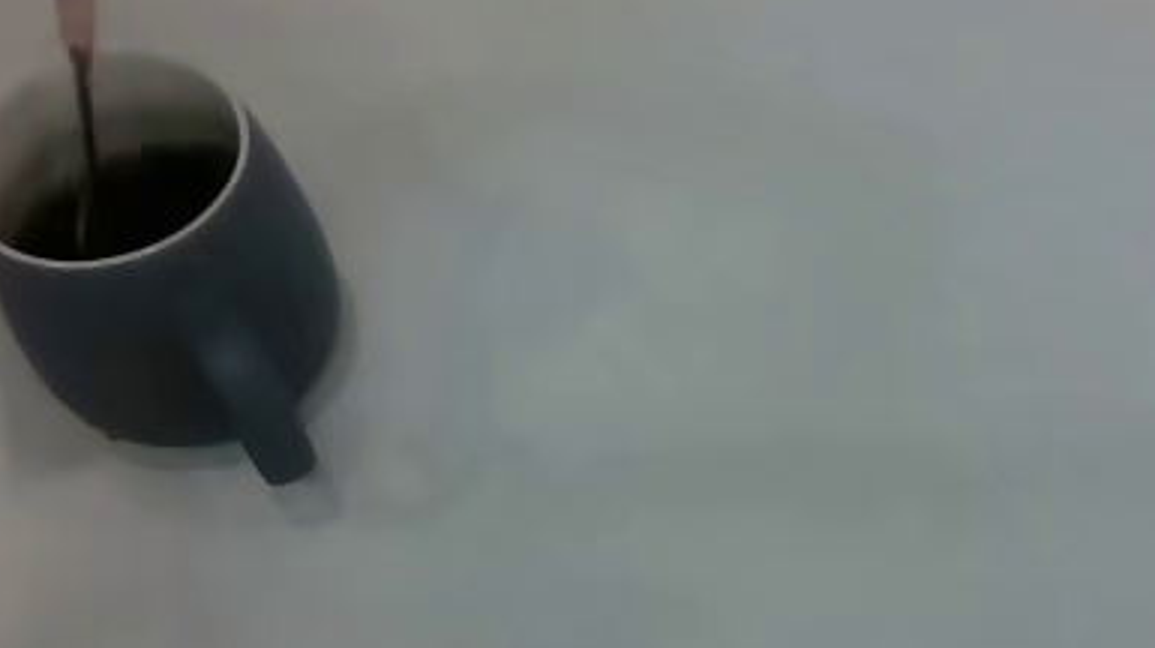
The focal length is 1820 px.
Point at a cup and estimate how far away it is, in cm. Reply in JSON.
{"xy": [196, 340], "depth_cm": 51.9}
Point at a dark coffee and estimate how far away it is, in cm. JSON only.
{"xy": [154, 190], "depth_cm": 55.3}
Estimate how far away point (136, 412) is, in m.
0.547
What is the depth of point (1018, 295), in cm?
59.5
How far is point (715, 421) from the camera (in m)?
0.571
